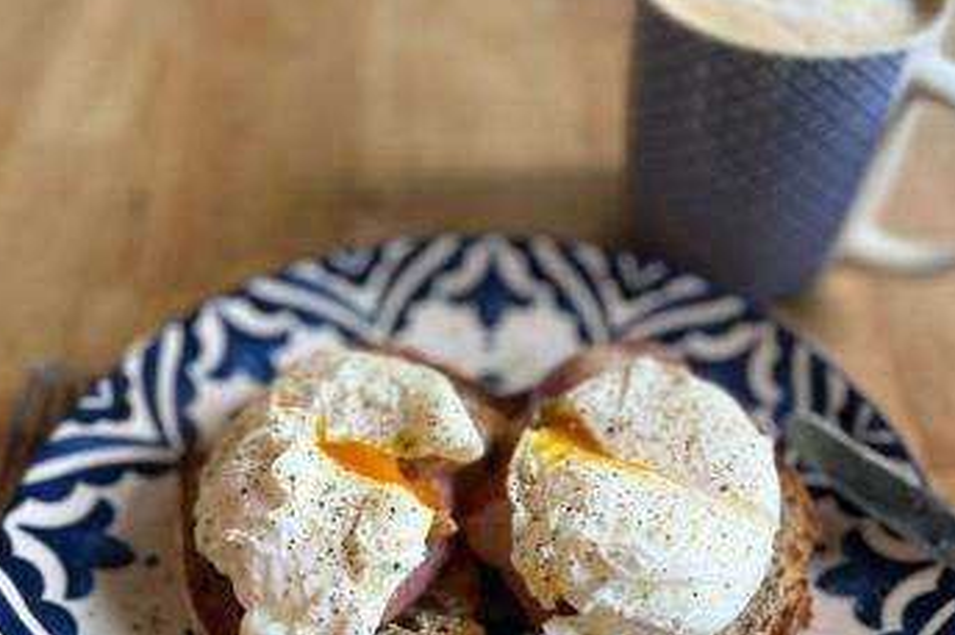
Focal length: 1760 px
Actual length of the yolk spilling onto toast near (376,467), please.
0.034 m.
Distance between the breakfast on plate near (514,494) and the yolk spilling onto toast near (376,467) please
0.034 m.
